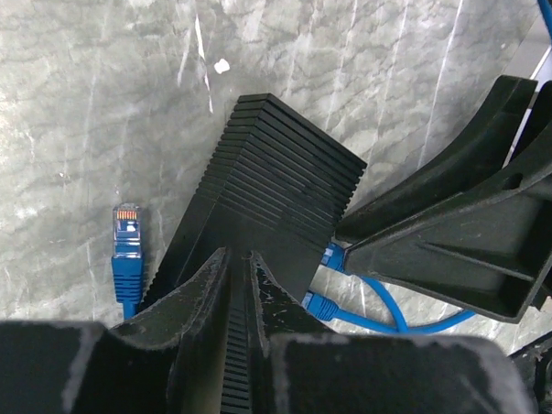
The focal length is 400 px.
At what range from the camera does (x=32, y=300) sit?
6.26 inches

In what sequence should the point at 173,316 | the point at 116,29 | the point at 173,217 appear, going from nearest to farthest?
1. the point at 173,316
2. the point at 116,29
3. the point at 173,217

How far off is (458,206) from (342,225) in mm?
64

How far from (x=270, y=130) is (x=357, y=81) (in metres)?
0.080

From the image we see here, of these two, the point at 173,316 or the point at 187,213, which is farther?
the point at 187,213

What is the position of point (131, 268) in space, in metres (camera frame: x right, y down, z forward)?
(-0.062, 0.026, 0.164)

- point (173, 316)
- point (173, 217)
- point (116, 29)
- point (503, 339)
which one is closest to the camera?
point (173, 316)

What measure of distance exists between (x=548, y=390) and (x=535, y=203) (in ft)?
0.955

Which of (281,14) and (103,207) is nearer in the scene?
(103,207)

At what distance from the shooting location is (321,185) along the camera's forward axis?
0.605ft

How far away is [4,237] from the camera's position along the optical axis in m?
0.150

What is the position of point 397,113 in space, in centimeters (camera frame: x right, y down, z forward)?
(7.1, -5.5, 23.7)

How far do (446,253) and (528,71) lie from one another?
0.154 metres

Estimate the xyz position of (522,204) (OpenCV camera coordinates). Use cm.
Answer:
(10.6, -0.1, 17.6)

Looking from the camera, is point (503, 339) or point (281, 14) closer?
point (281, 14)

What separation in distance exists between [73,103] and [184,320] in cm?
11.7

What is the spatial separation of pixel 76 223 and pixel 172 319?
4.16 inches

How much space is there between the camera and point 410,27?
0.755 ft

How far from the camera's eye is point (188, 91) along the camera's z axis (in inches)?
6.92

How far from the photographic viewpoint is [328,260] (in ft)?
0.689

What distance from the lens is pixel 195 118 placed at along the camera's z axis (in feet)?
0.589

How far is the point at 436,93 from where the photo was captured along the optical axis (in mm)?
249

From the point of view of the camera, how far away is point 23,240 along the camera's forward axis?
6.05 inches
